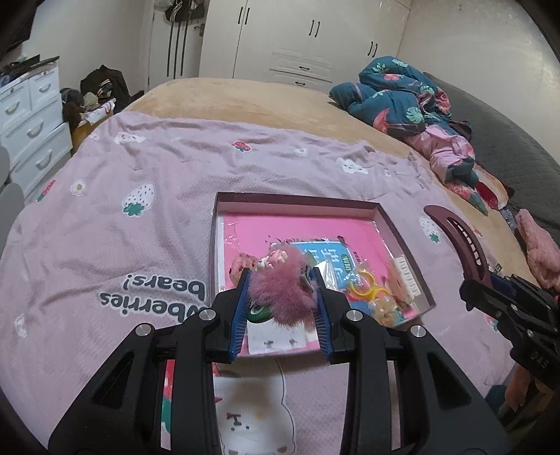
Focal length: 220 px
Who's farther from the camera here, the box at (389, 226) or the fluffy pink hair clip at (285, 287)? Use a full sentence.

Of the box at (389, 226) and the fluffy pink hair clip at (285, 287), the camera is farther from the box.

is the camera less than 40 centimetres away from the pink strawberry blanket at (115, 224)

yes

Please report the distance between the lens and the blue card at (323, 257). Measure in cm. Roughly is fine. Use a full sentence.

The blue card at (323, 257) lies at roughly 31 centimetres from the camera.

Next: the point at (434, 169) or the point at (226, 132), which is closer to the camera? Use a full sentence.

Of the two, the point at (434, 169) and the point at (226, 132), the one nearest the camera is the point at (226, 132).

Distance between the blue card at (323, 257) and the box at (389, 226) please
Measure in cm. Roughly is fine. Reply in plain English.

Straight-line distance, the blue card at (323, 257) to the box at (389, 226): 15 centimetres.

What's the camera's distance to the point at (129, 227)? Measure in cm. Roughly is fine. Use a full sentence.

Measured from the camera, the point at (129, 227) is 25 centimetres away.

